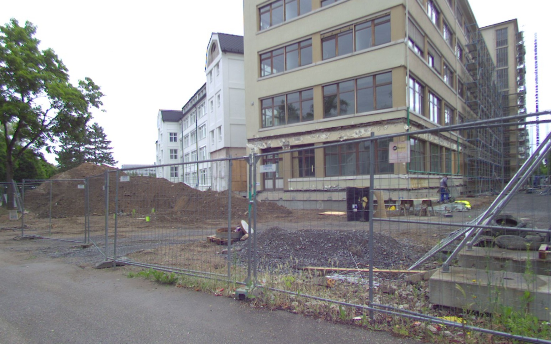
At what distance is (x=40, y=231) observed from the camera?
13.9 metres

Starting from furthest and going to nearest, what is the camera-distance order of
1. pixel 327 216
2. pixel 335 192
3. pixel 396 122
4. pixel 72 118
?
pixel 335 192
pixel 396 122
pixel 72 118
pixel 327 216

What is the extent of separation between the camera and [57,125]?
20.3 meters

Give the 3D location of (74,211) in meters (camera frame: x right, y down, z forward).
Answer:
(-11.81, 2.23, 20.10)

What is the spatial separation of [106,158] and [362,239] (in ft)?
260

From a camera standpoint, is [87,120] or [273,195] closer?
[87,120]

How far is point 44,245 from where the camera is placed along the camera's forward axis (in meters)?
10.3

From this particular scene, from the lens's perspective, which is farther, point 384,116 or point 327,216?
point 384,116

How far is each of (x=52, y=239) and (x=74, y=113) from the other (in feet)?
41.9

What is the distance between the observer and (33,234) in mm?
12635

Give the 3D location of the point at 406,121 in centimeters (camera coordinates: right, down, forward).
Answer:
(848, -319, 2399)

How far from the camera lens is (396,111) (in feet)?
77.7

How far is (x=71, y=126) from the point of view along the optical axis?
73.7 feet

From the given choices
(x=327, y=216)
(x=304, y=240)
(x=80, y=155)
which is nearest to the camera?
(x=304, y=240)

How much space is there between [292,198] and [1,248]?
20.6 m

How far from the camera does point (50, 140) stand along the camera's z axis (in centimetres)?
2346

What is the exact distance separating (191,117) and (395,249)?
70644 mm

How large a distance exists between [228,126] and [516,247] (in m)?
37.9

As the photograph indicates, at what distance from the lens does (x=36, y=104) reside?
23925mm

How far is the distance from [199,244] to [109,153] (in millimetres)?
77240

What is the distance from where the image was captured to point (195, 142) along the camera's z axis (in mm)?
69909

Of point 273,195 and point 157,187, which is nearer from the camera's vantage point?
point 157,187

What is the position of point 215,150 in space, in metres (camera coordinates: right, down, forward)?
(-7.58, -2.68, 44.92)
